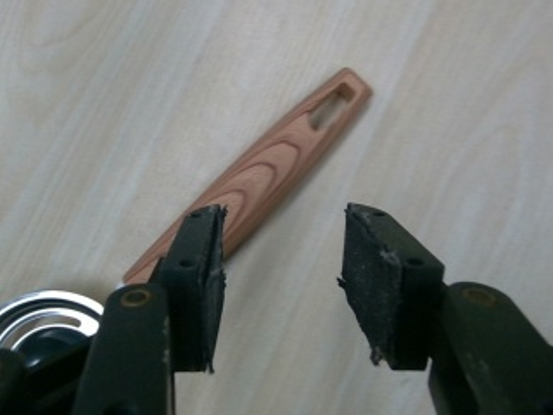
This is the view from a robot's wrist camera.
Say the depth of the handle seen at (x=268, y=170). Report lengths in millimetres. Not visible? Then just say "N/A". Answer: 149 millimeters
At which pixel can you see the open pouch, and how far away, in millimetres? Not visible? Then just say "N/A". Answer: N/A
